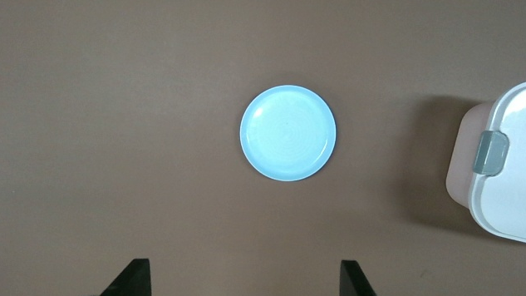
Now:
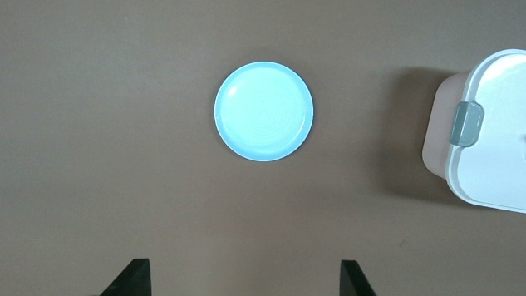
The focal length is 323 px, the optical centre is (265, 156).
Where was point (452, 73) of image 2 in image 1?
[478, 102]
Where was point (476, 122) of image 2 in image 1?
[501, 152]
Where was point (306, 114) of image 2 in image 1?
[328, 137]
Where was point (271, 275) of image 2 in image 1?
out of view
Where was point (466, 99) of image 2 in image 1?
[490, 128]
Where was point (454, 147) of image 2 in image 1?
[477, 176]
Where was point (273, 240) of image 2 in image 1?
[291, 260]
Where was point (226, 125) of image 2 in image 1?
[250, 144]
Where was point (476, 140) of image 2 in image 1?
[501, 170]
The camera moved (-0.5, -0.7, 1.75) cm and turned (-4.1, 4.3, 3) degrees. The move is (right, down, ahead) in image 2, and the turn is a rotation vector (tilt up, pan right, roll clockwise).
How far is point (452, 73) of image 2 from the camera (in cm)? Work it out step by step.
Match in image 1: (478, 102)
Lens distortion: small
With the camera's turn undone = (478, 102) rotated by (4.1, -4.3, -3) degrees = (444, 71)
Disparity in x = 444 − 452 = -8 px, too small to triangulate
Estimated depth ≈ 61.5 cm
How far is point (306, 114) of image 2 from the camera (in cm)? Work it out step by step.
Match in image 1: (328, 137)
Lens distortion: small
With the camera's turn undone = (328, 137) rotated by (4.1, -4.3, -3) degrees = (302, 111)
Disparity in x = 302 − 306 = -4 px, too small to triangulate
Estimated depth ≈ 61.0 cm
